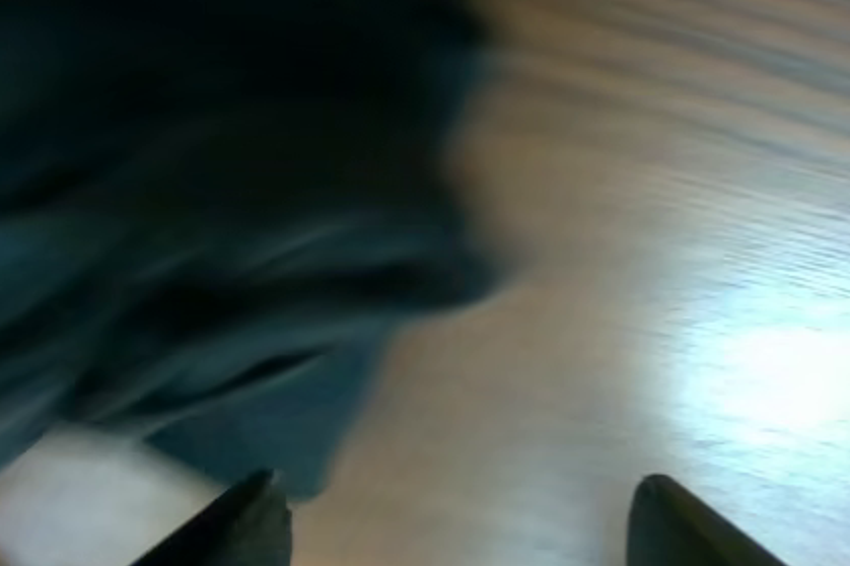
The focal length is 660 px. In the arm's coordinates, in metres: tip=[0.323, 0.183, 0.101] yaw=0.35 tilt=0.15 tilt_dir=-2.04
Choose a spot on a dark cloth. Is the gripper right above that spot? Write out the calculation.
Dark cloth: pixel (143, 84)
Going straight down, the gripper lands at: (501, 193)
Offset right in the image ≈ -0.100 m
Offset up in the image ≈ 0.030 m
Image right, in the arm's axes = (cos(yaw), sin(yaw)) = (cos(0.35), sin(0.35)) = (0.939, 0.343)
Image up, in the arm's axes = (-sin(yaw), cos(yaw)) = (-0.343, 0.939)
Move = offset right * image right + offset up * image up = -0.100 * (0.939, 0.343) + 0.030 * (-0.343, 0.939) = (-0.104, -0.006) m
Goal = tip + move = (0.323, 0.183) + (-0.104, -0.006) = (0.219, 0.177) m
Distance to move = sqrt((-0.104)^2 + (-0.006)^2) = 0.104 m
Lined up (within 0.02 m)? 0.104 >= 0.02, so no
